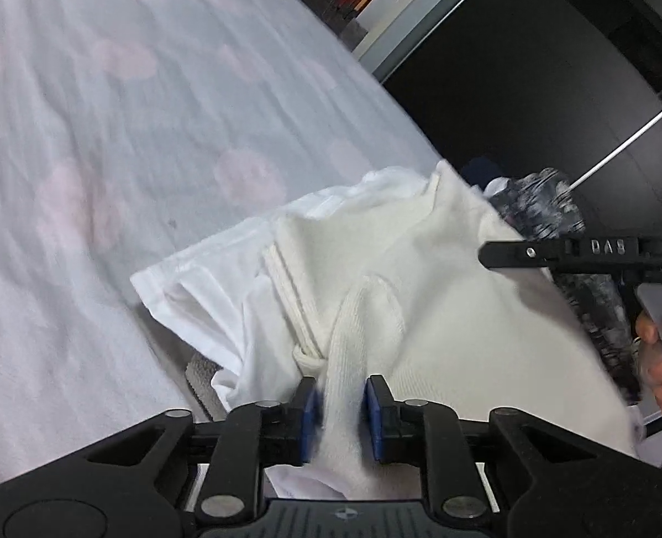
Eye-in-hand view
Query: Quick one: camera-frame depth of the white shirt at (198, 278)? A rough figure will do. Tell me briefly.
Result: Estimated at 17 cm.
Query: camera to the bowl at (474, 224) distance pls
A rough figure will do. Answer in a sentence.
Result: I can't answer that: there isn't a bowl in the photo.
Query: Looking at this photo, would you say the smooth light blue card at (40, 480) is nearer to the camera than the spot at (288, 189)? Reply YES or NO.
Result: I can't tell, because I don't see any smooth light blue card.
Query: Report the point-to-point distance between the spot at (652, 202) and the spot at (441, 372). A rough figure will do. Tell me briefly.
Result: Around 139 cm.
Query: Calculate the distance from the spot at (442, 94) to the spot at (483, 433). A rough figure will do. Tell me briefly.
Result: Straight line: 163 cm.
